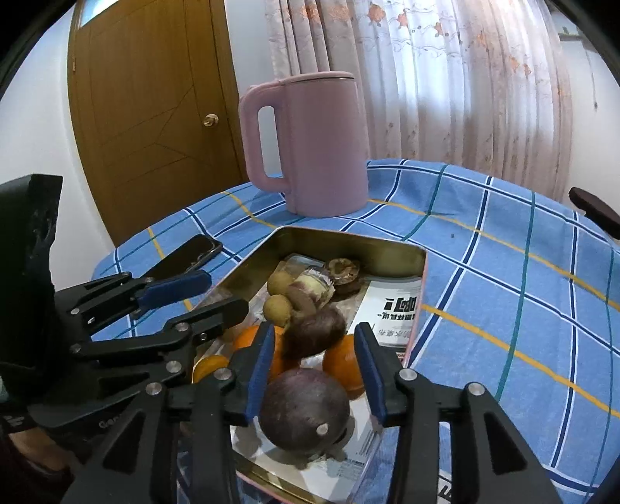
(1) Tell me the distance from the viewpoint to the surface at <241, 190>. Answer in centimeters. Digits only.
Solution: 41.1
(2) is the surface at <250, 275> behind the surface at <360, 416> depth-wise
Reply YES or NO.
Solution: YES.
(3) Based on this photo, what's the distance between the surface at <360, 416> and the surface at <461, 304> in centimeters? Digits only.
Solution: 13.2
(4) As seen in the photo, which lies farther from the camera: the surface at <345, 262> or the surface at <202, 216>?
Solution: surface at <202, 216>
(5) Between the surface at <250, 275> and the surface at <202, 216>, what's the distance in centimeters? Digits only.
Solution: 21.6
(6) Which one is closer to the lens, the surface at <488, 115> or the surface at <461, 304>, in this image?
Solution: surface at <461, 304>
